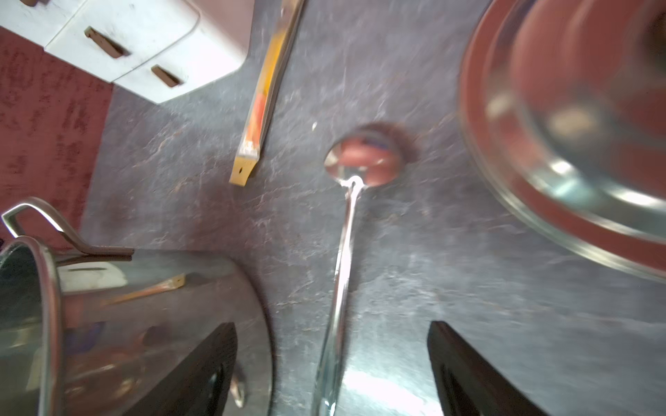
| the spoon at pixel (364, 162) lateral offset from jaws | 3.0cm to the right |
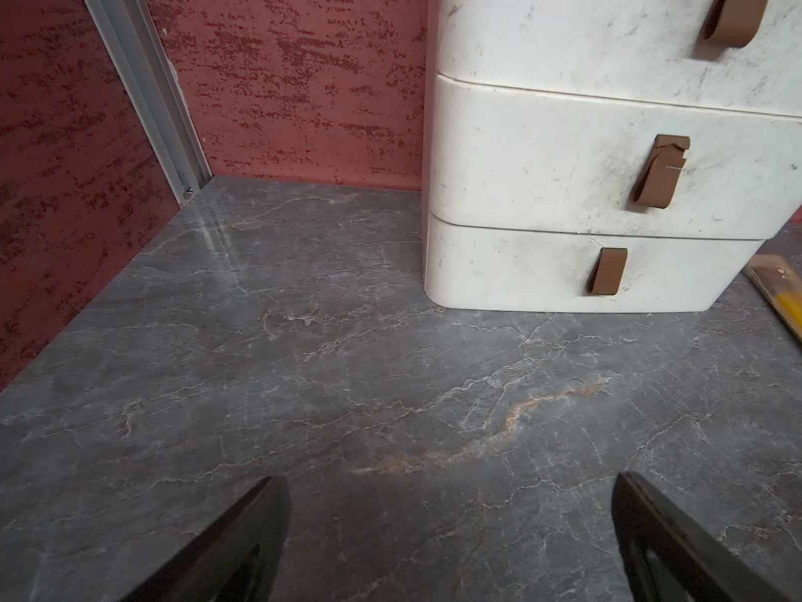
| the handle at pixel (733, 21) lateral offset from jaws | 12.8cm to the right |
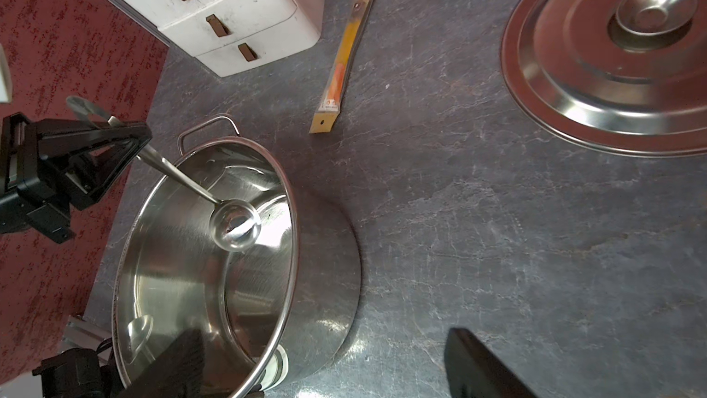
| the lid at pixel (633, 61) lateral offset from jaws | 31.5cm to the right |
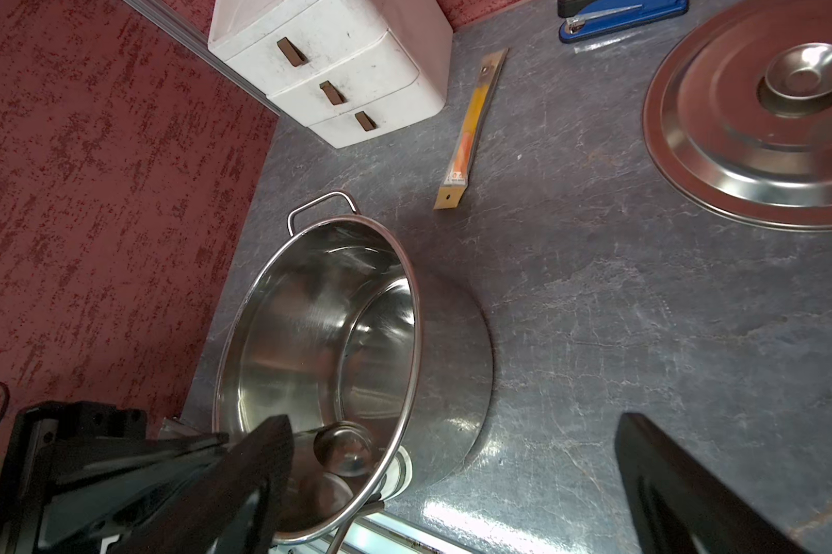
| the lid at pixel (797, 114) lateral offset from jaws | 31.9cm to the right |
